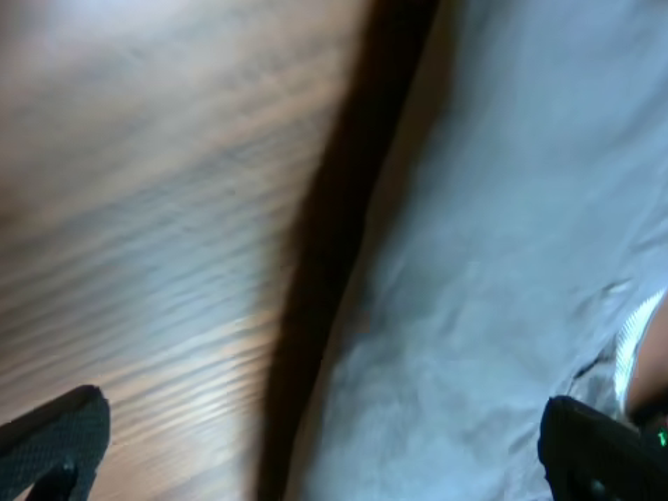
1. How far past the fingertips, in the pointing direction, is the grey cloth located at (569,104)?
71 mm.
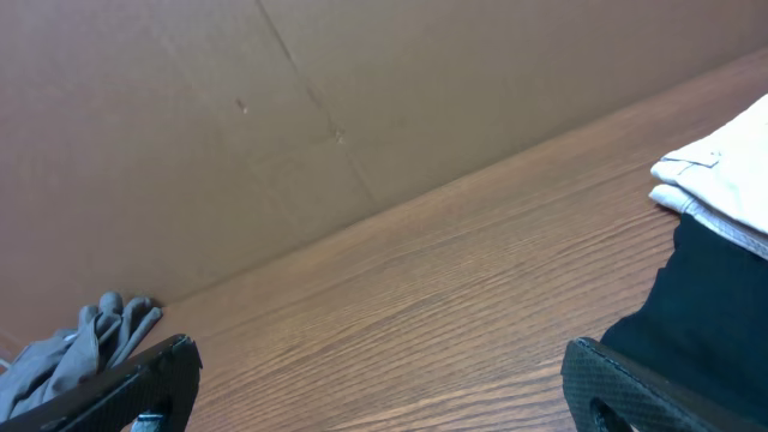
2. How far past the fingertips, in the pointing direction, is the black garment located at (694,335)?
120 mm.
